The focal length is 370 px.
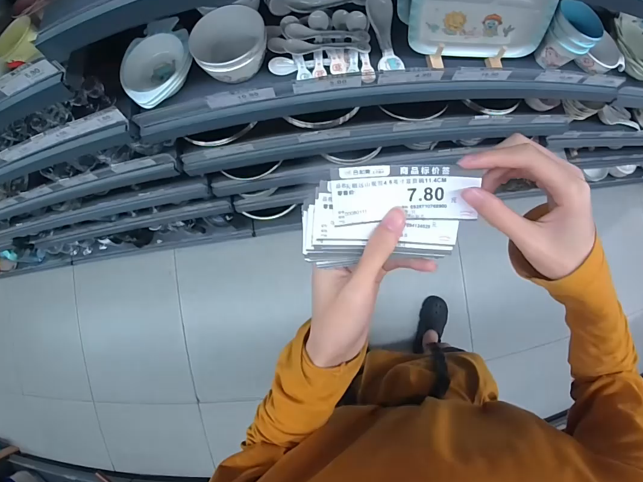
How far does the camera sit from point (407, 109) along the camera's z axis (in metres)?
0.703

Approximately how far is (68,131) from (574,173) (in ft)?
2.108

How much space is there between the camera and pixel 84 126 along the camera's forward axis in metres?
0.470

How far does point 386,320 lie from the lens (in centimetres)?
142.6

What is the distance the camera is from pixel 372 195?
0.240 m

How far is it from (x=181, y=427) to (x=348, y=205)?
5.397ft

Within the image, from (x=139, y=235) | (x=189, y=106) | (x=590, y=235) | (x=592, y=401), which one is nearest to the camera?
(x=590, y=235)

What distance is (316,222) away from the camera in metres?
0.244

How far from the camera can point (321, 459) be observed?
0.301 metres

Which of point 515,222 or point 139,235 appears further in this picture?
point 139,235

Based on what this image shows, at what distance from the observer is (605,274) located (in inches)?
8.70

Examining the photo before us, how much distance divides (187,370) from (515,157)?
1574mm

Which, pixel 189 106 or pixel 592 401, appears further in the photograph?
pixel 189 106

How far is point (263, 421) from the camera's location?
0.360 meters

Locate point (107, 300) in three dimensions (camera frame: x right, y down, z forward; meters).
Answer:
(-1.005, 0.274, 1.507)

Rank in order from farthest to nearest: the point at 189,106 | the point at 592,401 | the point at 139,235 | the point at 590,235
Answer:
1. the point at 139,235
2. the point at 189,106
3. the point at 592,401
4. the point at 590,235

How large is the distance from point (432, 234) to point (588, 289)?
0.130 meters

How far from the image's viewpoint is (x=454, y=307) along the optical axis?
1.462 meters

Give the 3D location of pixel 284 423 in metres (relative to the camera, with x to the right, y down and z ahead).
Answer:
(-0.040, 0.184, 0.341)

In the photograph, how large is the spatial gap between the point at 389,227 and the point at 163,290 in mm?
1483

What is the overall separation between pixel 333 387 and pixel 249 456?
14.6 cm

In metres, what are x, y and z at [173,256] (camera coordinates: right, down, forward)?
(-0.643, 0.066, 1.513)
